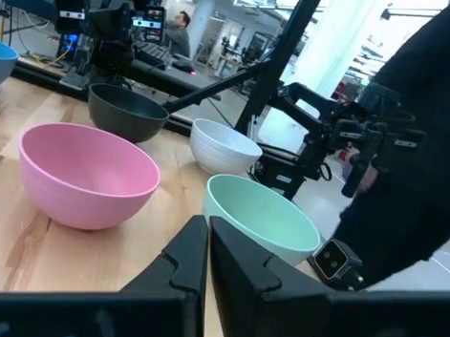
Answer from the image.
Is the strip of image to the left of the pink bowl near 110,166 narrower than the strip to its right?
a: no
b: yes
b
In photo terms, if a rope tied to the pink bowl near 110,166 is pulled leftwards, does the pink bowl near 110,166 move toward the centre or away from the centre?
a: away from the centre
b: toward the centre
a
